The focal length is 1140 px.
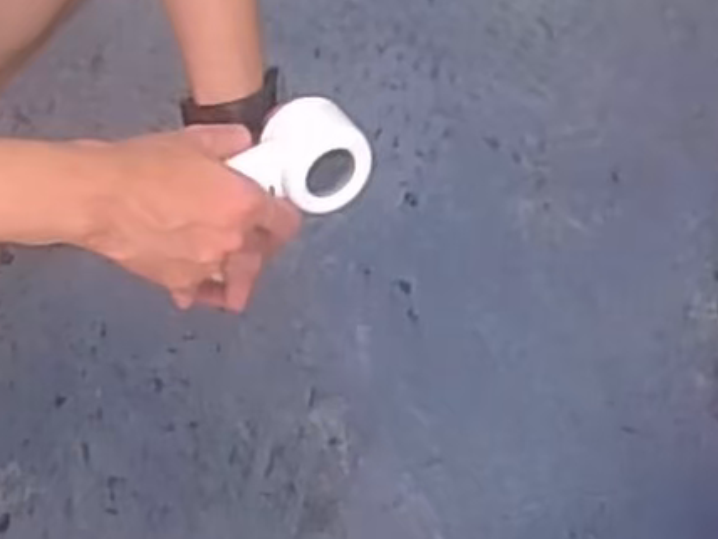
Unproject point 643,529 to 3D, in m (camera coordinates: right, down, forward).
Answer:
(0.239, 0.224, 1.003)

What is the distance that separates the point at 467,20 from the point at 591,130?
7.52 inches

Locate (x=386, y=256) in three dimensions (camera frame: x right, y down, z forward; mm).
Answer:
(24, -11, 1126)

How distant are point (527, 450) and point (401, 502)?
12.4 cm

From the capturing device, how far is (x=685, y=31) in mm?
1403

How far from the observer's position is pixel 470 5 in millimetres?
1356

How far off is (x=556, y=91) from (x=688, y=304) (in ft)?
0.939

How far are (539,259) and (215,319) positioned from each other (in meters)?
0.320

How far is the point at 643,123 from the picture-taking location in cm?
129.7

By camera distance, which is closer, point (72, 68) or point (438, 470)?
point (438, 470)

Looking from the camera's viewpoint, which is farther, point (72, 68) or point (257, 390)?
point (72, 68)

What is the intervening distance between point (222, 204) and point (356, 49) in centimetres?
65.6

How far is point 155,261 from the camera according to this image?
645 millimetres

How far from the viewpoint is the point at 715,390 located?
110.2 centimetres

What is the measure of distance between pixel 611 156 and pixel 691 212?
0.322 feet

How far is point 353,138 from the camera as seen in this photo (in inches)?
27.97

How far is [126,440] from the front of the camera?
964mm

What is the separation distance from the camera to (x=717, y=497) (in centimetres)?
103.8

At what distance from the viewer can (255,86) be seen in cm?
73.7

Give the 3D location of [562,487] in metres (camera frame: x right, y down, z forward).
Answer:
(0.173, 0.190, 1.008)
